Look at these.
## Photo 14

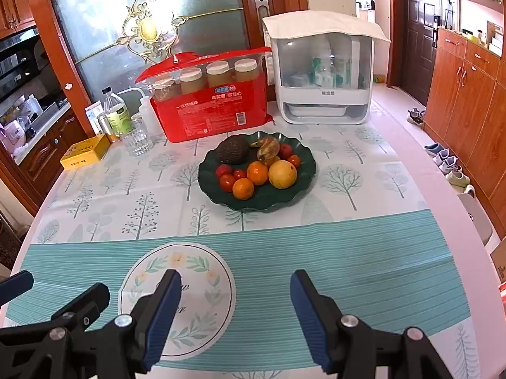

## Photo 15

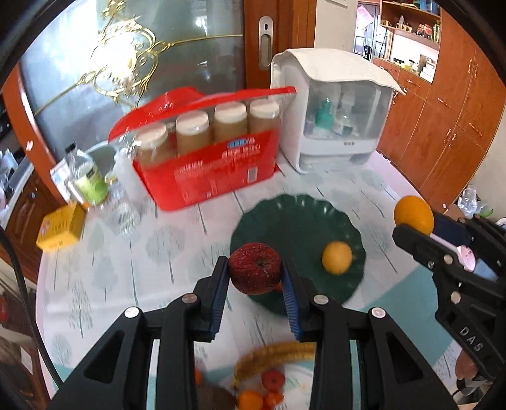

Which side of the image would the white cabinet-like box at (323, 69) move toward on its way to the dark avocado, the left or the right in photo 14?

left

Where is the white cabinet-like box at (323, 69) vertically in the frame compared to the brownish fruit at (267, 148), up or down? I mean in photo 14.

up

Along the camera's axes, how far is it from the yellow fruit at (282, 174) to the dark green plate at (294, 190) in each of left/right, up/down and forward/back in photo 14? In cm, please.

2.2 centimetres to the right; 3.0 centimetres down; 0.4 centimetres forward

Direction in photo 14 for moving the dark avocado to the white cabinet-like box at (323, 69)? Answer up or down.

up

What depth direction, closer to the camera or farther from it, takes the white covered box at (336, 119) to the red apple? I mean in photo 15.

closer

